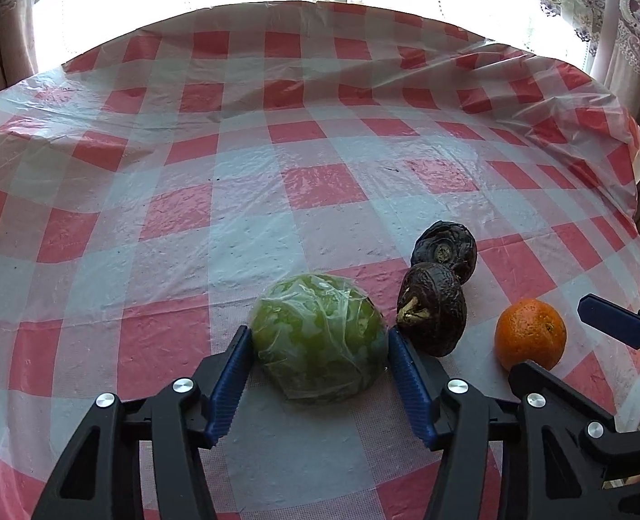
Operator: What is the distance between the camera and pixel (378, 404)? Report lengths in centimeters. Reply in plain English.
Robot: From where the picture was taken, pixel (378, 404) is about 10.9 cm away.
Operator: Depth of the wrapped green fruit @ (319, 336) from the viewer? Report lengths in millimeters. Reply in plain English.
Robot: In camera coordinates, the wrapped green fruit @ (319, 336) has a depth of 97 mm.
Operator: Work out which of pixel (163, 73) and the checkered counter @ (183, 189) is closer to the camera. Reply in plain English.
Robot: Between pixel (163, 73) and the checkered counter @ (183, 189), the lens is nearest to the checkered counter @ (183, 189).
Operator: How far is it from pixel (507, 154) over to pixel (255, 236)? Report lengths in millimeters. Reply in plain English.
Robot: The straight-line distance between pixel (507, 154) and pixel (255, 236) is 335 mm.
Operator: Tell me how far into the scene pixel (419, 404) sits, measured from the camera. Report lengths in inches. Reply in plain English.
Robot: Pixel (419, 404) is at a depth of 2.9 in.
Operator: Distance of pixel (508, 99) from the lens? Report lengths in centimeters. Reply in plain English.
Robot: The distance between the lens and pixel (508, 99) is 35.0 cm.
